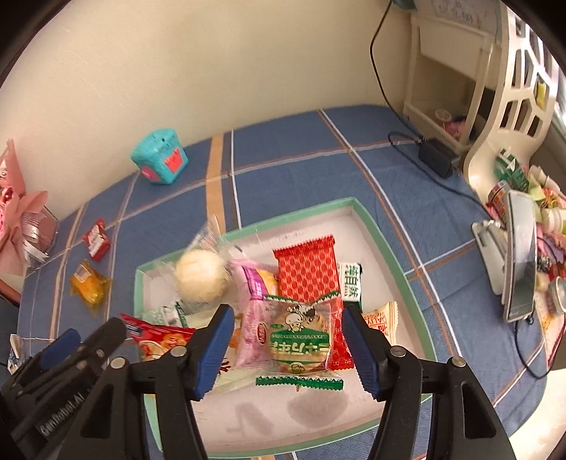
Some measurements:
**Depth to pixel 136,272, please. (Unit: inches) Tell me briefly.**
From the viewpoint of this photo, pixel 136,272 is 9.3in away.

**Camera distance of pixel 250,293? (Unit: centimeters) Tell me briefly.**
The estimated depth of pixel 250,293 from the camera is 18.3cm.

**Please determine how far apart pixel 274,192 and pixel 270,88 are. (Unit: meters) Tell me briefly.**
The distance from pixel 274,192 to pixel 270,88 is 0.277m.

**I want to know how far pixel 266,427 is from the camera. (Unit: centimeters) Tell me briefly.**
The camera sees pixel 266,427 at a depth of 14.9cm.

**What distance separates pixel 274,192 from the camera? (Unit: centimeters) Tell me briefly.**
From the viewpoint of this photo, pixel 274,192 is 31.0cm away.

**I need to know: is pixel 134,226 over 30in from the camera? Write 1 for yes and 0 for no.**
0

